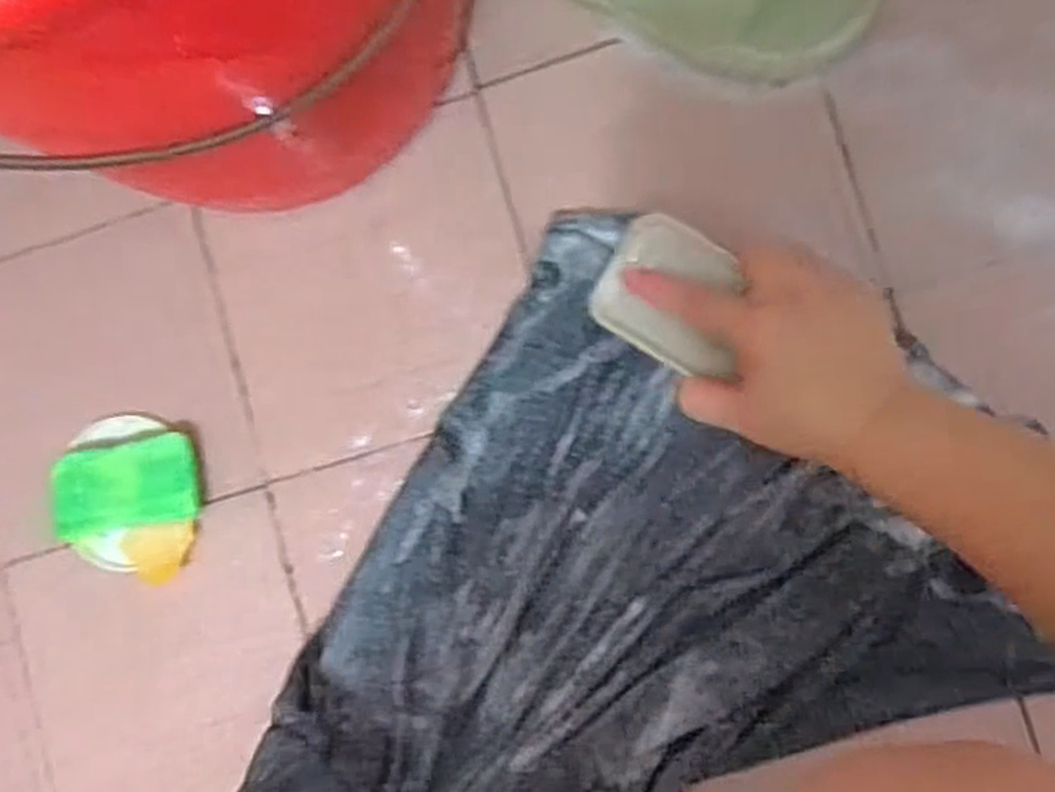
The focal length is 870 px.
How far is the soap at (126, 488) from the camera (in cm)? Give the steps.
Edge pixels: (146, 414), (146, 582)
Actual size ≈ 11.1 cm
Size in the image = 582 - 414 = 168 px
Distance from the camera = focal length * actual size / size in the image = 870 * 11.1 / 168 = 57.5 cm
